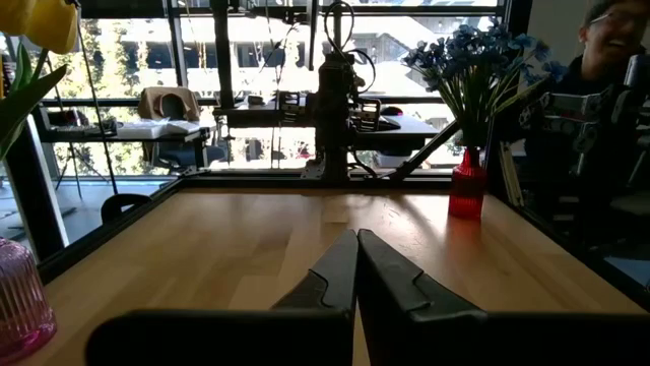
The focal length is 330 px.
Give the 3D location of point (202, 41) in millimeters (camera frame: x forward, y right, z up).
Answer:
(3156, -1212, 1399)

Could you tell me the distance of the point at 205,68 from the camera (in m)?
3.231

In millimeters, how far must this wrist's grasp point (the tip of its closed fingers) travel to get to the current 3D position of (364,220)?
502

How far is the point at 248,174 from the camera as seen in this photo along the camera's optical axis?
0.819m

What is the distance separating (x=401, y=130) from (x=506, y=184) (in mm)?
481

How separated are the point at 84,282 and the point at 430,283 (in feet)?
1.614

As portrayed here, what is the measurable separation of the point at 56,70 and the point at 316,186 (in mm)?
559

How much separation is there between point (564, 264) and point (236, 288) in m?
0.455

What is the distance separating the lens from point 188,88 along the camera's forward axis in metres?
3.162

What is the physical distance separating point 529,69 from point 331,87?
327 millimetres

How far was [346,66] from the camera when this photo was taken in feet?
2.030

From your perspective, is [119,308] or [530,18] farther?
[530,18]

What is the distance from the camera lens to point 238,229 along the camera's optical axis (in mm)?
566

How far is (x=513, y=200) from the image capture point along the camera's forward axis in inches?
26.62

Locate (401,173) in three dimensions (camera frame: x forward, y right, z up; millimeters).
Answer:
(771, 173, 29)

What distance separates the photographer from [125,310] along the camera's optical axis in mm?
368

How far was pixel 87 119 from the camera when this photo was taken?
2.272 metres

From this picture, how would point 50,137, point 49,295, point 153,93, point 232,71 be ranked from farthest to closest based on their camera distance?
point 153,93, point 50,137, point 232,71, point 49,295

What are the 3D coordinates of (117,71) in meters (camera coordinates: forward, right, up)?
(3.187, -2.064, 1.119)

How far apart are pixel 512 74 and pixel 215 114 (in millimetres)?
907

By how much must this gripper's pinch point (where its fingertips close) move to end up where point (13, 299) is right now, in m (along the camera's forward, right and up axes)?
(0.189, -0.298, -0.085)

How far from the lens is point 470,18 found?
10.488ft

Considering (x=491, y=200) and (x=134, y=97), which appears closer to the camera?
(x=491, y=200)

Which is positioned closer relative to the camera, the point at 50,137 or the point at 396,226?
the point at 396,226

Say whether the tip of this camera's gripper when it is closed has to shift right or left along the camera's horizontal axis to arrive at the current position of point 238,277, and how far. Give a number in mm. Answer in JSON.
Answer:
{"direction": "left", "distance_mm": 128}

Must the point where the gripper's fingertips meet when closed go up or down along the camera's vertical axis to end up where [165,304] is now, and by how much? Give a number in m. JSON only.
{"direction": "down", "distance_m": 0.118}

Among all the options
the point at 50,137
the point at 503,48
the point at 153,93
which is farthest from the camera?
the point at 153,93
